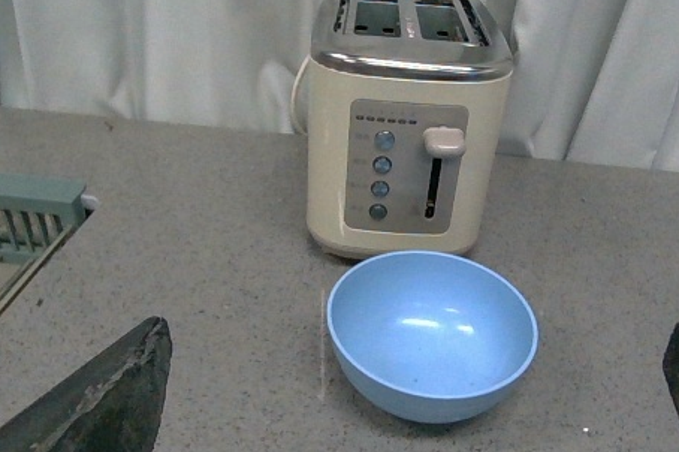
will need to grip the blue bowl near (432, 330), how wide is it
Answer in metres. 0.129 m
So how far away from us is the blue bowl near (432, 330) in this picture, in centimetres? 43.9 cm
